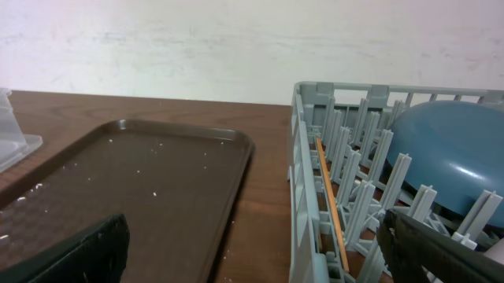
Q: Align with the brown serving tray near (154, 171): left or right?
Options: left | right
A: left
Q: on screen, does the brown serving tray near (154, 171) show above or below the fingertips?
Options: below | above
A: above
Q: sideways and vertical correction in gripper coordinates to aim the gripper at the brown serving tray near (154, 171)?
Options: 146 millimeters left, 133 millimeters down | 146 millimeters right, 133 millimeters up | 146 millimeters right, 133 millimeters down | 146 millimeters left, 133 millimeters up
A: 146 millimeters left, 133 millimeters down
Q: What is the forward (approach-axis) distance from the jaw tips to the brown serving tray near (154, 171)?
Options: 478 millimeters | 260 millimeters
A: 260 millimeters
